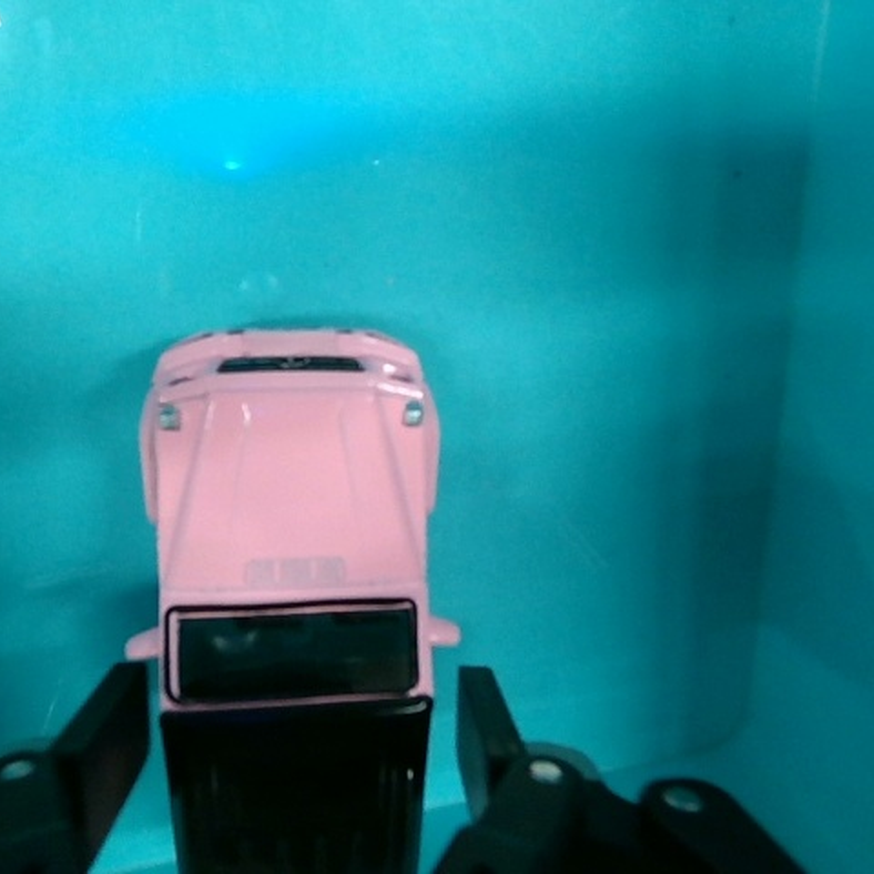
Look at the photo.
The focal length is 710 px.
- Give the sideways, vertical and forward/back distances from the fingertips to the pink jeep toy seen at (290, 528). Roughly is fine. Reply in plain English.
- I'd say 0mm to the left, 50mm up and 40mm back.
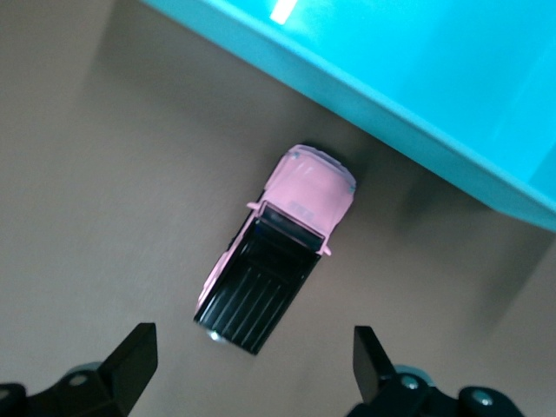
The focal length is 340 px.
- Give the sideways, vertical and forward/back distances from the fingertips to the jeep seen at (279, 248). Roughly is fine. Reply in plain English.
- I'd say 11mm to the right, 35mm up and 31mm forward.
